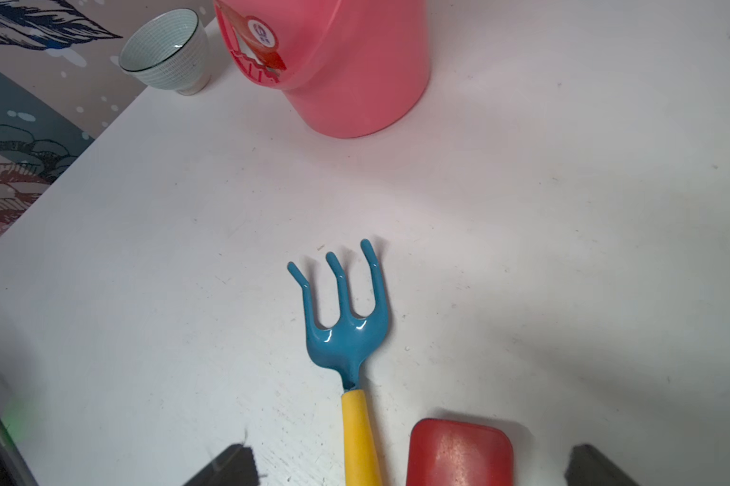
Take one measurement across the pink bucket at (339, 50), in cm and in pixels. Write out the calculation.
Actual span ≈ 17.8 cm
Edge pixels: (238, 66), (429, 66)
Span in the image = 429 - 238 = 191 px
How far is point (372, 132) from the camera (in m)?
0.334
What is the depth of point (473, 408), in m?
0.225
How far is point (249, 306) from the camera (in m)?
0.296
